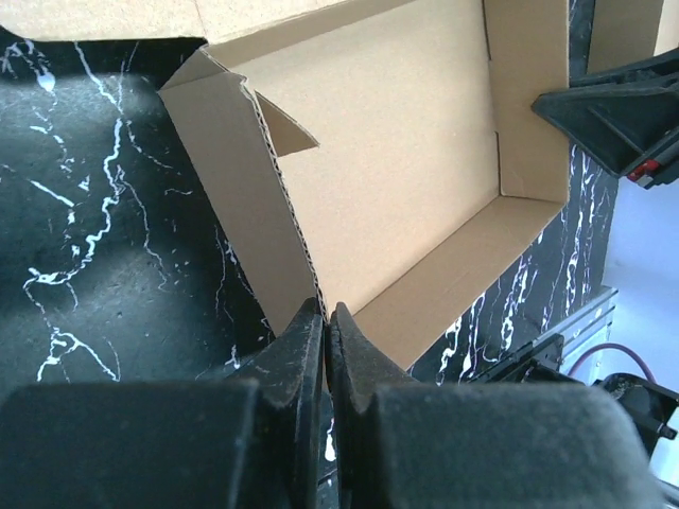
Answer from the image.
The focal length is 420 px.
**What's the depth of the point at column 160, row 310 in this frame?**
That's 21.2cm.

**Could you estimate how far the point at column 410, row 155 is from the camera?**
That's 29.7cm.

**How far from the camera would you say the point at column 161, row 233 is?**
I'd say 20.3cm.

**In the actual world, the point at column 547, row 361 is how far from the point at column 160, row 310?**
Somewhere around 51.6cm.

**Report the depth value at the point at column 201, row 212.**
Maybe 21.3cm.

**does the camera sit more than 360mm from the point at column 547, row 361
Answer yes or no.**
Yes.

